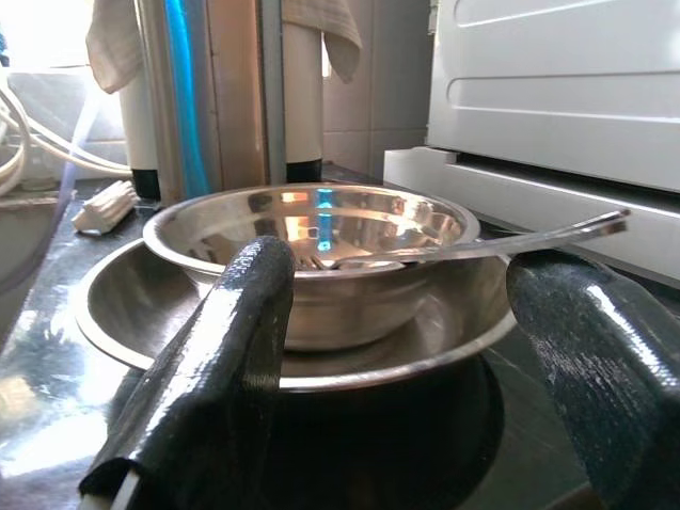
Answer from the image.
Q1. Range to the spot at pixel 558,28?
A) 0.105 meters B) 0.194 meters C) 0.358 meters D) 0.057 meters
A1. C

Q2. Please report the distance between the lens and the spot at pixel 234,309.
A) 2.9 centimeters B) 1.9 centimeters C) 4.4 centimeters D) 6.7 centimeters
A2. D

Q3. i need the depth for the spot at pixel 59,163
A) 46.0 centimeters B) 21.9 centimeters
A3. A

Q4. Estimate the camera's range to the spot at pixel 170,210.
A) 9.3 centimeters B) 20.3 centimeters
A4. B

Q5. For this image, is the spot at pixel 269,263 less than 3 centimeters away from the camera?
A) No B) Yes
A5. A

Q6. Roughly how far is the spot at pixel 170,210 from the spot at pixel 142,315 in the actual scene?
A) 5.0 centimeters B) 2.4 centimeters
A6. A

